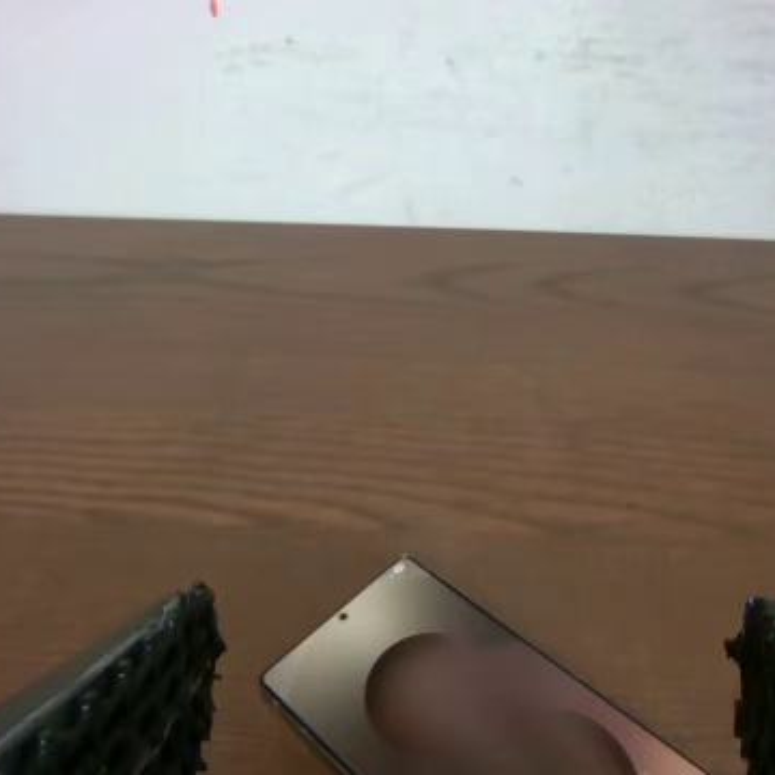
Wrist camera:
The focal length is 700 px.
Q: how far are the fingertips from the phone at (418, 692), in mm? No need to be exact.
171 millimeters
